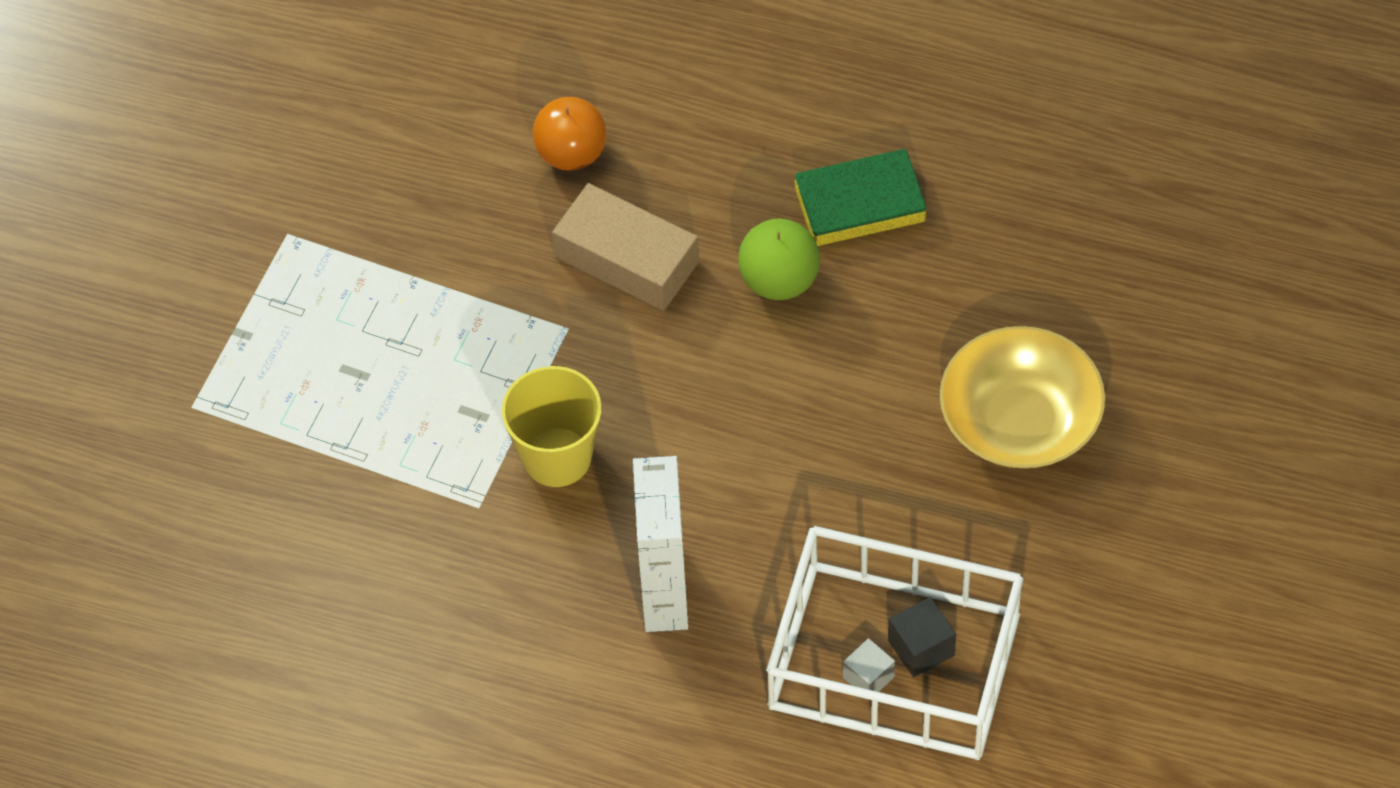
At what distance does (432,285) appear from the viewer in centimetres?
364.0

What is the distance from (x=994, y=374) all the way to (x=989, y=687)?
0.37m

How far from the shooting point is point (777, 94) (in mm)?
3745

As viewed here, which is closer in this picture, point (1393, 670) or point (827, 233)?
point (1393, 670)

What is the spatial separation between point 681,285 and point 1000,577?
18.31 inches

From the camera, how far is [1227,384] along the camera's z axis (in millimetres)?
3559

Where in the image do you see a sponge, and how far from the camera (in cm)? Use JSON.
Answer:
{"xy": [860, 197], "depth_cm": 364.9}

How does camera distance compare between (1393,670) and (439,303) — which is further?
(439,303)

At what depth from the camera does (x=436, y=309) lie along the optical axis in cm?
362.6

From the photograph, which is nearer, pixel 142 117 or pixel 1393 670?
pixel 1393 670

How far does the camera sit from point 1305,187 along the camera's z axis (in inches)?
144.50

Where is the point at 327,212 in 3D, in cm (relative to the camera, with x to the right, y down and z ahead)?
(-36.2, -17.6, 368.7)

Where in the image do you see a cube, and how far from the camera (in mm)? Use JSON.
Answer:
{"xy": [921, 637], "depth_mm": 3382}

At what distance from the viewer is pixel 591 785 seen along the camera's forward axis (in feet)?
11.04

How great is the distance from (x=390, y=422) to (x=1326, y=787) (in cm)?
92.8

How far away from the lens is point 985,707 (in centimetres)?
330.8

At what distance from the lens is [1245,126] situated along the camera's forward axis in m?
3.71

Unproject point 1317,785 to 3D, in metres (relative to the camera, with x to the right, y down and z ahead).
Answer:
(0.544, 0.345, 3.345)

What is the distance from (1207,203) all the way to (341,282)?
0.84 meters
